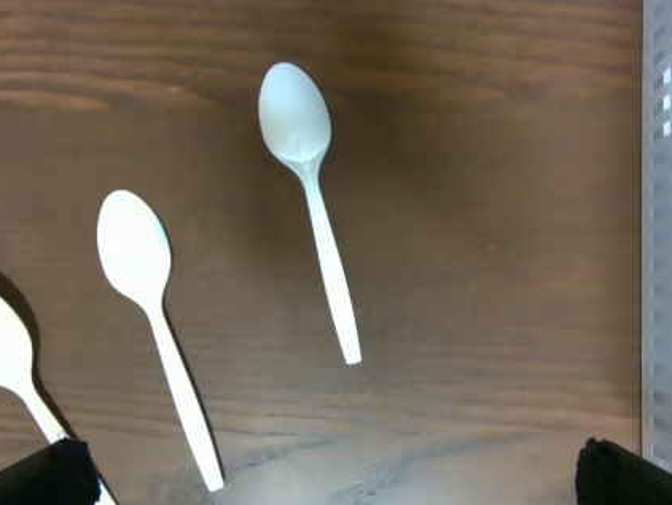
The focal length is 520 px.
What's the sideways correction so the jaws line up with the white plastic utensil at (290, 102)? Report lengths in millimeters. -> 21 millimeters left.
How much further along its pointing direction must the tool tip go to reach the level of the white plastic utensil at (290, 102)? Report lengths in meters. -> 0.226 meters.
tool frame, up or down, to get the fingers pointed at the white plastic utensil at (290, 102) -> Up.
